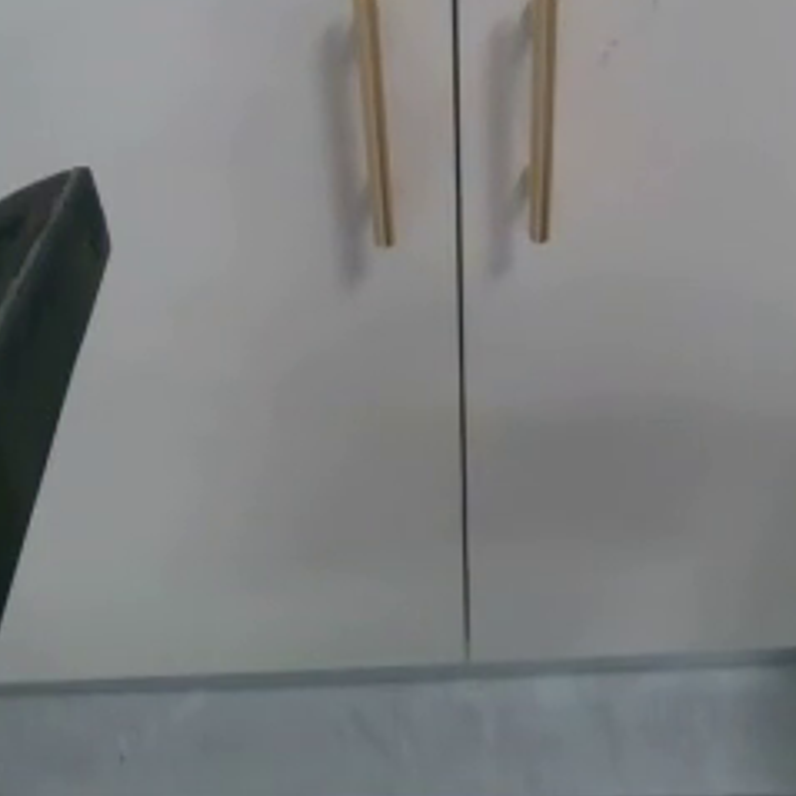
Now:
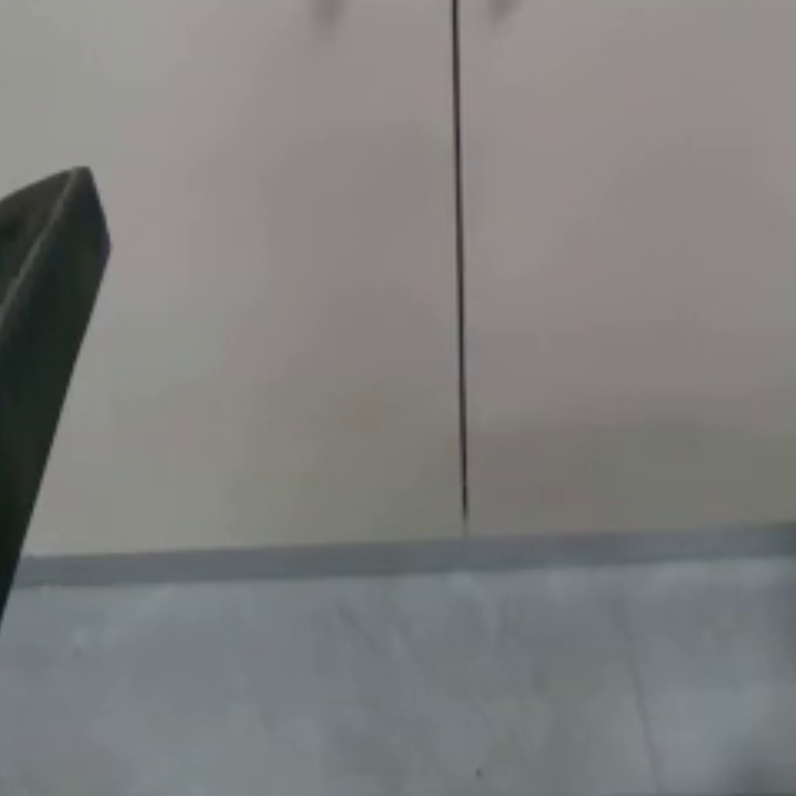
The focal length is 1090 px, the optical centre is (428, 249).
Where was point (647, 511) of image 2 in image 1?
[628, 636]
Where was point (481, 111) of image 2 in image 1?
[481, 342]
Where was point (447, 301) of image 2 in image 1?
[452, 480]
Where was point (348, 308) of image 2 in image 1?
[365, 486]
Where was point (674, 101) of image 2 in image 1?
[646, 332]
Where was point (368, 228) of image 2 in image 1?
[383, 427]
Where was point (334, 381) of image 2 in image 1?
[353, 541]
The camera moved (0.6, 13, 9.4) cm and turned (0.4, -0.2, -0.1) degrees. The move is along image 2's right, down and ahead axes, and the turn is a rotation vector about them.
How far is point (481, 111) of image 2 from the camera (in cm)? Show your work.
Match in image 1: (481, 342)
Lens distortion: small
Without the rotation = (481, 342) rotated by (-0.4, 0.2, 0.1) degrees = (485, 350)
Parallax in y = 350 - 111 = 239 px
Pixels from centre = 350 - 249 = 101 px
Depth = (focal length × move down - pixels from centre × move ahead) / parallax = (1090 × 13 - 101 × 9.4) / 239 = (14170 - 949.4) / 239 = 13220.6 / 239 = 55.3 cm
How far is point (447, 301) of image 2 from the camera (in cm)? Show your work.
Match in image 1: (452, 480)
Lens distortion: small
Without the rotation = (452, 480) rotated by (-0.4, 0.2, 0.1) degrees = (455, 488)
Parallax in y = 488 - 301 = 187 px
Pixels from centre = 488 - 249 = 239 px
Depth = (focal length × move down - pixels from centre × move ahead) / parallax = (1090 × 13 - 239 × 9.4) / 187 = (14170 - 2246.6) / 187 = 11923.4 / 187 = 63.8 cm
